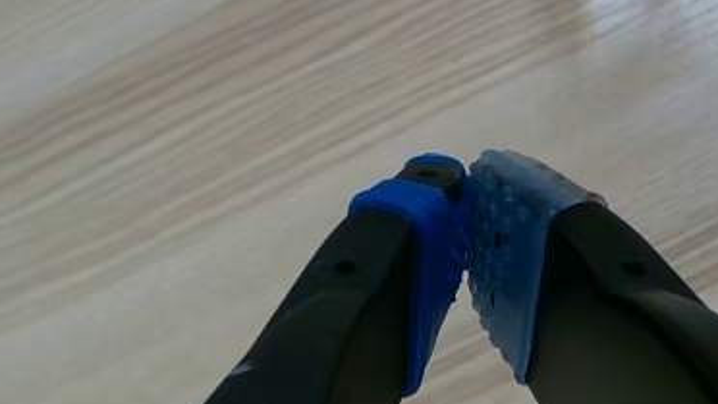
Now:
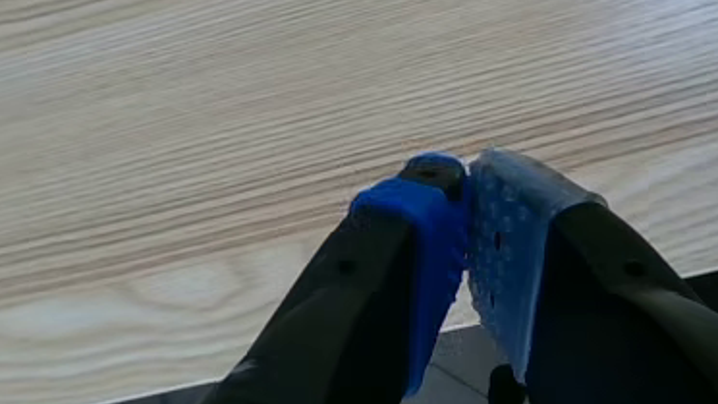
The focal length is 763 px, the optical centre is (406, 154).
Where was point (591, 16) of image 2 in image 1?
[620, 165]
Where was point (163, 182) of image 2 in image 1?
out of view
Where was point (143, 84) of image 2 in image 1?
[204, 313]
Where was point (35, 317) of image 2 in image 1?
out of view
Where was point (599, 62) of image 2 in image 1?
[639, 209]
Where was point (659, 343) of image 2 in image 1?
on the gripper
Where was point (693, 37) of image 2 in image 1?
out of view
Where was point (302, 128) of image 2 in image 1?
hidden
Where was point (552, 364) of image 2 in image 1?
on the gripper
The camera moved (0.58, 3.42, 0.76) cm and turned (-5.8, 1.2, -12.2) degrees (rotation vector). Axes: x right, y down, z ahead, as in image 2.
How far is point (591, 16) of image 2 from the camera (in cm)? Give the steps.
Same point in image 1: (620, 165)
Lens distortion: small
Corrected for the turn = (620, 165) rotated by (5.8, -1.2, 12.2) degrees = (604, 132)
Disparity in y = 132 - 16 = 116 px
Pixels from centre = 132 - 154 = -22 px
Depth = (focal length * move down - pixels from centre * move ahead) / disparity = (763 * 3.42 - (-22) * 0.76) / 116 = (2609.46 - (-16.72)) / 116 = 2626.18 / 116 = 22.6 cm
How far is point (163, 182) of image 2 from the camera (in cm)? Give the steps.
Same point in image 1: out of view, so can't triangulate
Depth ~ 23.7 cm
